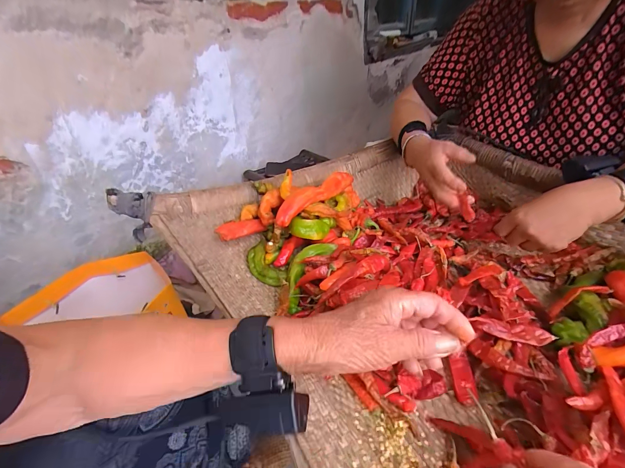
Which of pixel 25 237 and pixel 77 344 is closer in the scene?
pixel 77 344

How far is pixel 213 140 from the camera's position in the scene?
874mm

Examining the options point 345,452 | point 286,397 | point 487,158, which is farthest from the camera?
point 487,158

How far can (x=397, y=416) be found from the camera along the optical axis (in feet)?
1.028

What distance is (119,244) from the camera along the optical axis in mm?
778

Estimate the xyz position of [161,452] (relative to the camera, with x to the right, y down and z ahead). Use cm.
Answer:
(-14.4, 20.9, 29.9)

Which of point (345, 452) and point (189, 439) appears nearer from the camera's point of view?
point (345, 452)

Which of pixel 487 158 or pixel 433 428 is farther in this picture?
pixel 487 158

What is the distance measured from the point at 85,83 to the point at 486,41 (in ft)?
2.508

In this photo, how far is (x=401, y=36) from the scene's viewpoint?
3.902 ft

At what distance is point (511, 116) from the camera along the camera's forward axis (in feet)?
1.894

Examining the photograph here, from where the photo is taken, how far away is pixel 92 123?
2.139 ft

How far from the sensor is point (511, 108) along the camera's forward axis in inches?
22.53

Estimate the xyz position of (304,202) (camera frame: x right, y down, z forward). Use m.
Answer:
(-0.011, -0.047, 0.457)

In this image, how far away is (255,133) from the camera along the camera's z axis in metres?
0.973

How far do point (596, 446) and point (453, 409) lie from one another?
122 millimetres

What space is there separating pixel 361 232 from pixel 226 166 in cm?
57.6

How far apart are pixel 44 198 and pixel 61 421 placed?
564 mm

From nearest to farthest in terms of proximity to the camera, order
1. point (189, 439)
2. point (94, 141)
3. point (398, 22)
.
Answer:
1. point (189, 439)
2. point (94, 141)
3. point (398, 22)

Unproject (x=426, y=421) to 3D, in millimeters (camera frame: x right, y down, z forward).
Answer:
(113, 186, 311)

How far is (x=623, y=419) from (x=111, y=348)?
38.8 centimetres

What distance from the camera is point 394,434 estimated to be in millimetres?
302

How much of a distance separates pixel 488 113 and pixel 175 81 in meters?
0.740
